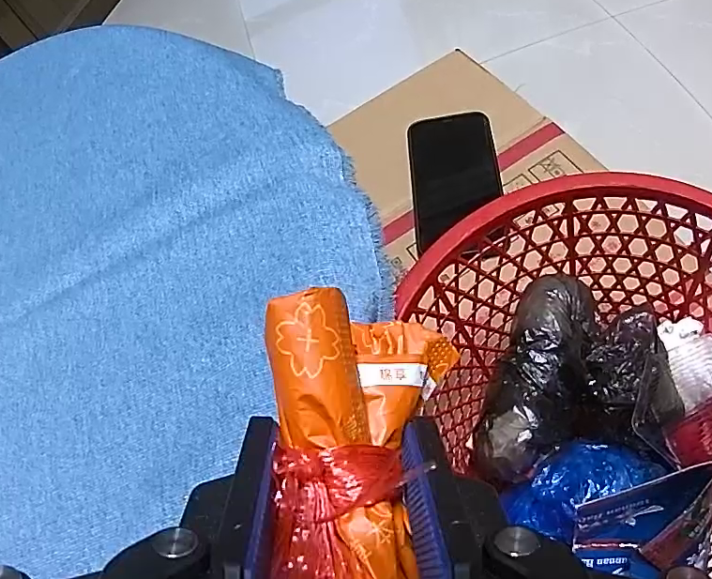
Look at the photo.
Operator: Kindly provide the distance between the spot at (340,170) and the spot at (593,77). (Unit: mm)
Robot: Around 994 mm, point to point.
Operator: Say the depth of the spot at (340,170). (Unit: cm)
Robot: Roughly 29.4 cm.
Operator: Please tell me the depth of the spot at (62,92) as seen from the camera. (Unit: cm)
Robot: Somewhere near 44.7 cm.
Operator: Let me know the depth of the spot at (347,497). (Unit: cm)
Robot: It's roughly 10.9 cm from the lens.
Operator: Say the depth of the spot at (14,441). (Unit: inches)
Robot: Roughly 10.8 in.
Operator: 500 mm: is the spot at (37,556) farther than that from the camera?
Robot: nope
